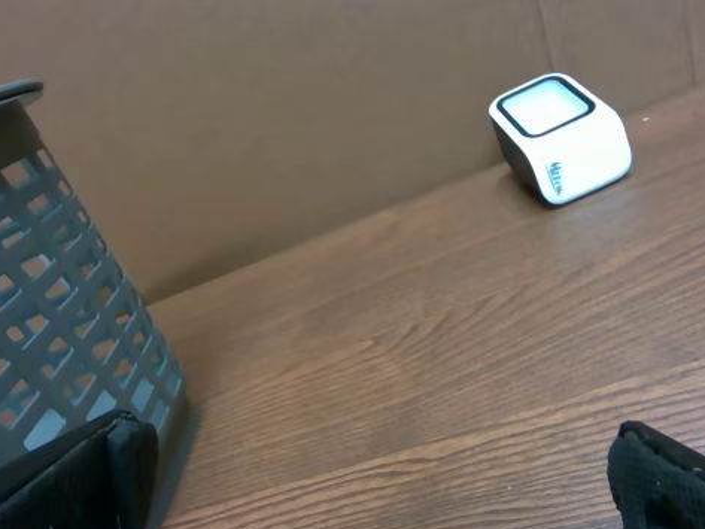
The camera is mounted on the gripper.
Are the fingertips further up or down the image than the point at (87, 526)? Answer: Up.
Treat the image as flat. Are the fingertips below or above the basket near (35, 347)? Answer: Below.
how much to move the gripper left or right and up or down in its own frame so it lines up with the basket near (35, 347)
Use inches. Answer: Left 7.4 in, then down 3.2 in.
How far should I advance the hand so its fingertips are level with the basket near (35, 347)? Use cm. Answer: About 14.7 cm.
